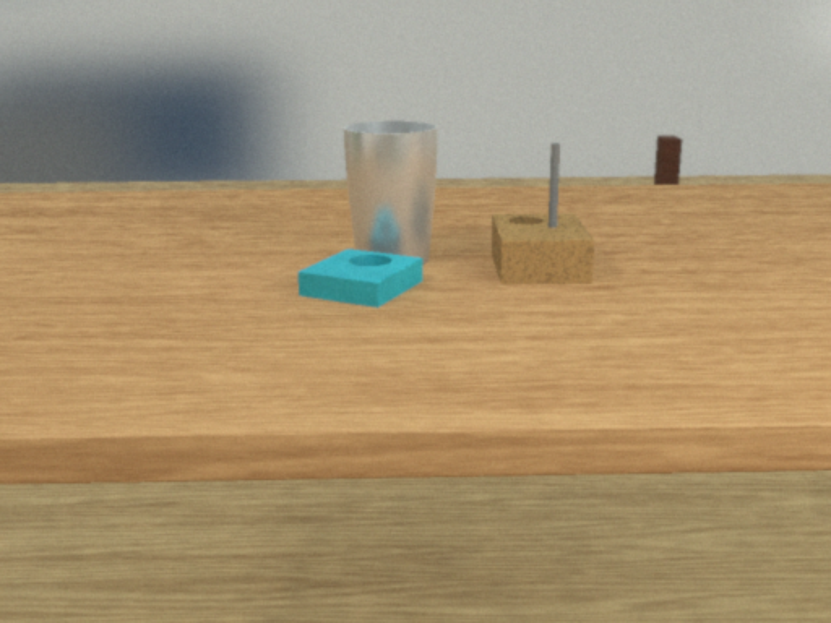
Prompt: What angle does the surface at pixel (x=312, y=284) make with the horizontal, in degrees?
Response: approximately 90 deg

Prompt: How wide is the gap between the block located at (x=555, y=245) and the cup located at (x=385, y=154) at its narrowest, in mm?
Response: approximately 52 mm

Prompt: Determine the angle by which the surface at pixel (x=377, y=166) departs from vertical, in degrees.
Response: approximately 2 deg

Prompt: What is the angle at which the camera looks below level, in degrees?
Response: approximately 18 deg

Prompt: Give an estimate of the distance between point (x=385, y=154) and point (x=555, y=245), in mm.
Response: approximately 153 mm

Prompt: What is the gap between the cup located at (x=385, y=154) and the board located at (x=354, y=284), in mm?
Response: approximately 14 mm

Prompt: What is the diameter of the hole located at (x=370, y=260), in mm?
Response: approximately 34 mm

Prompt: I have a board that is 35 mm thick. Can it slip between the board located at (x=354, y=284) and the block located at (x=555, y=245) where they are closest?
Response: yes

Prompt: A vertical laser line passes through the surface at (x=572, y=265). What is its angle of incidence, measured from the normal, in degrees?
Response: approximately 90 deg

